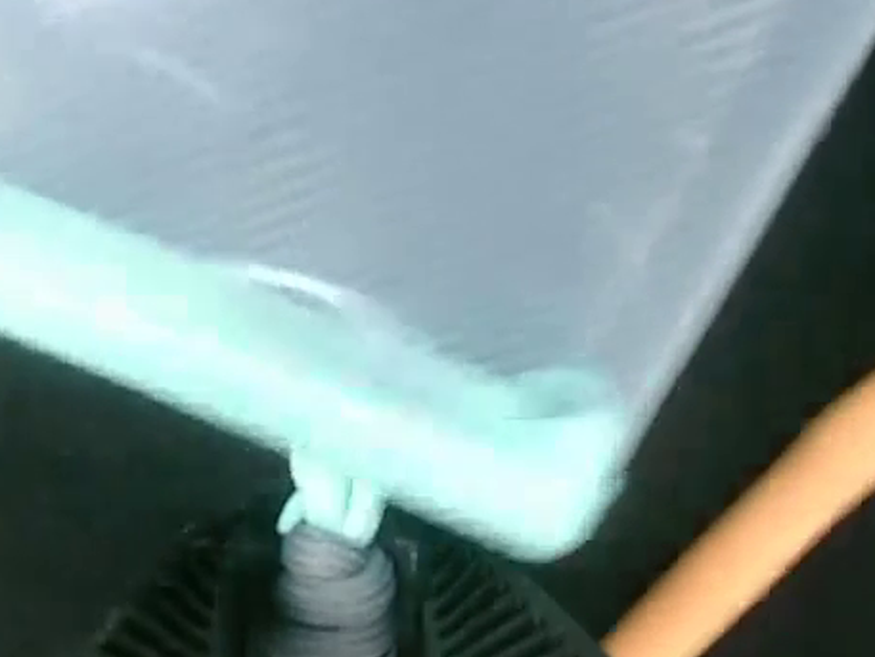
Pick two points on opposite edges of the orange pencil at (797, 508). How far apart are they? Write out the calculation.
Actual span ≈ 1.1 cm
Opposite edges: (765, 474), (822, 535)
Apparent span = √((822 - 765)² + (535 - 474)²) = 83 px
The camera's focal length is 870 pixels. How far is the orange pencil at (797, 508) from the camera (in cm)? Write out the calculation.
Depth = focal length · actual span / apparent span = 870 · 1.1 / 83 = 11.5 cm
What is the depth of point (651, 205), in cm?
11.0
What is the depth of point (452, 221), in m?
0.111
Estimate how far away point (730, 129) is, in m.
0.107
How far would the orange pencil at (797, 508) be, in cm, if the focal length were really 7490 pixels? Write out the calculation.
Depth = focal length · actual span / apparent span = 7490 · 1.1 / 83 = 99.3 cm
